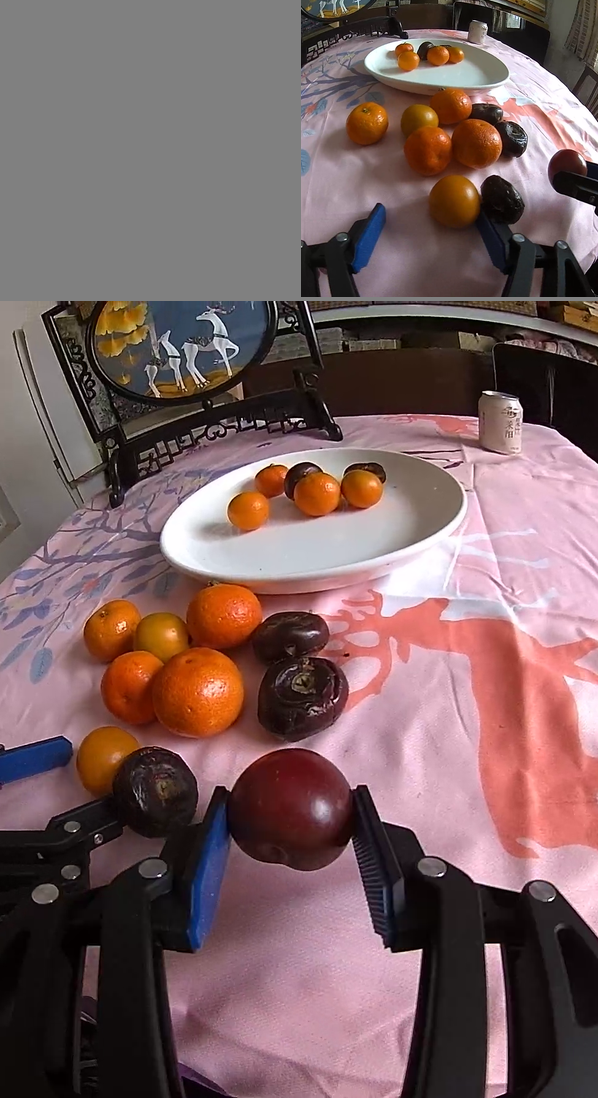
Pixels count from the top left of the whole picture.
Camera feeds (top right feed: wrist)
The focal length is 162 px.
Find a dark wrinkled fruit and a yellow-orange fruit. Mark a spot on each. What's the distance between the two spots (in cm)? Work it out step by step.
Dark wrinkled fruit: pixel (502, 200), depth ≈ 9.4 cm
Yellow-orange fruit: pixel (454, 201), depth ≈ 9.7 cm
Gap in the image plane ≈ 3.1 cm
Depth gap = 9.7 - 9.4 = 0.3 cm
Straight-line distance = sqrt(gap in the image plane^2 + depth gap^2) = sqrt(3.1^2 + 0.3^2) = 3.1 cm
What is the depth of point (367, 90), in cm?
21.5
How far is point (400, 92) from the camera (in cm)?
21.0
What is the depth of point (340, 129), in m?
0.167
